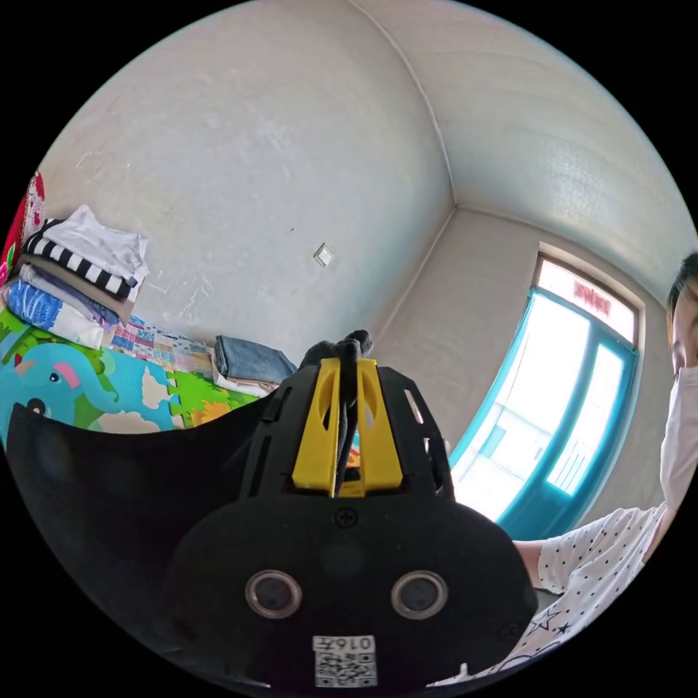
What's the z-distance of the spot at pixel (329,323) from the camera, in m?
=> Approx. 1.39 m.
What is the depth separation between the spot at pixel (195,351) and the spot at pixel (377,300), the farther of the two, in m?
=> Approx. 0.96 m.
Please tell me the depth of the spot at pixel (491,374) as seen from the camera. Answer in m.
=> Approx. 1.45 m.
Give me the direct distance from the spot at pixel (195,351) to the spot at pixel (368,278). Answer in m.
=> Approx. 1.22 m.
Could you estimate how far the spot at pixel (379,518) is from the camera, in m?
=> Approx. 0.04 m.
Which one is more distant from the lens: the spot at pixel (368,278) or the spot at pixel (408,280)?
=> The spot at pixel (408,280).
